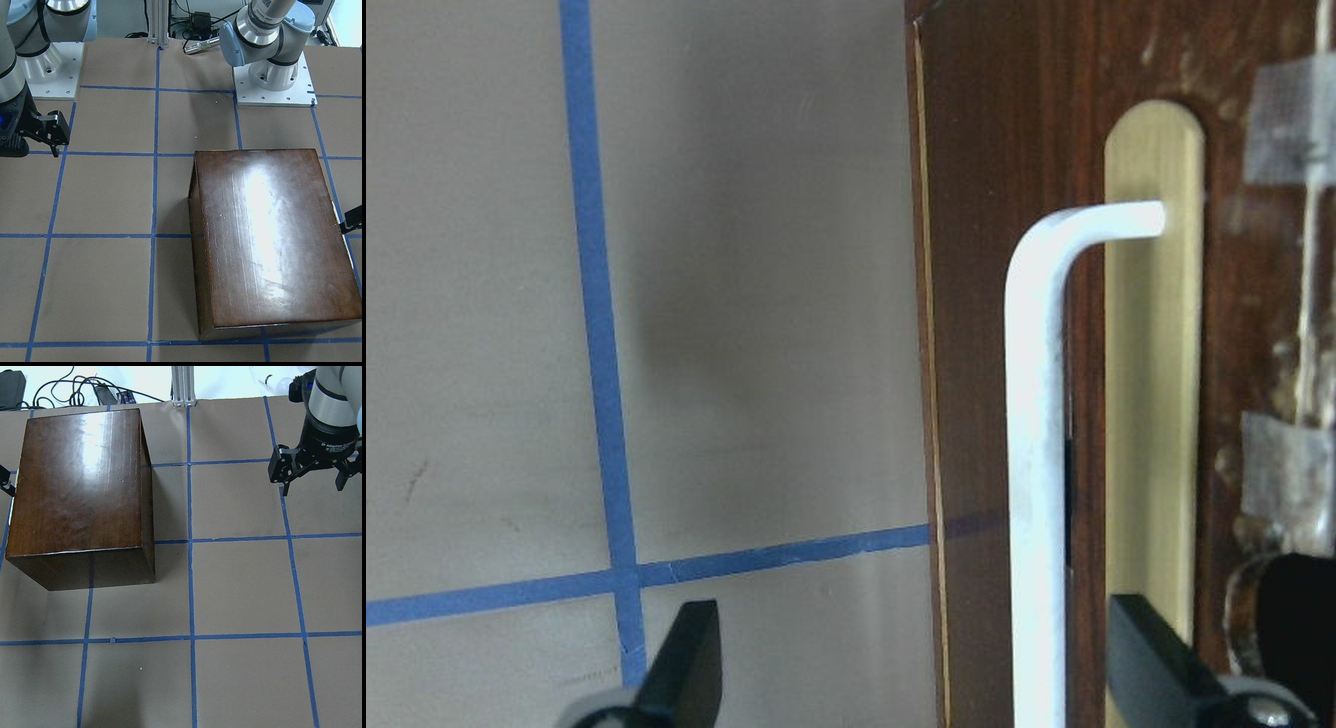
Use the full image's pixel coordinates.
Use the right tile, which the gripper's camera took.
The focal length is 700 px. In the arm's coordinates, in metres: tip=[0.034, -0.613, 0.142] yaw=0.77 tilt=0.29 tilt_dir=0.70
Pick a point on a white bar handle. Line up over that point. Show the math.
White bar handle: pixel (1039, 457)
Where the gripper would land: (789, 459)
Gap right in the picture ≈ 0.025 m
Gap up in the picture ≈ 0.039 m
Picture right, in the arm's axes = (cos(yaw), sin(yaw)) = (cos(0.77), sin(0.77)) = (0.718, 0.696)
Picture up, in the arm's axes = (-sin(yaw), cos(yaw)) = (-0.696, 0.718)
Move = gap right · picture right + gap up · picture up = 0.025 · (0.718, 0.696) + 0.039 · (-0.696, 0.718) = (-0.009, 0.045) m
Goal = tip + move = (0.034, -0.613) + (-0.009, 0.045) = (0.025, -0.568) m
Distance to move = √((-0.009)² + 0.045²) = 0.046 m
Lined up to begin with (within 0.02 m)? 0.046 ≥ 0.02, so no
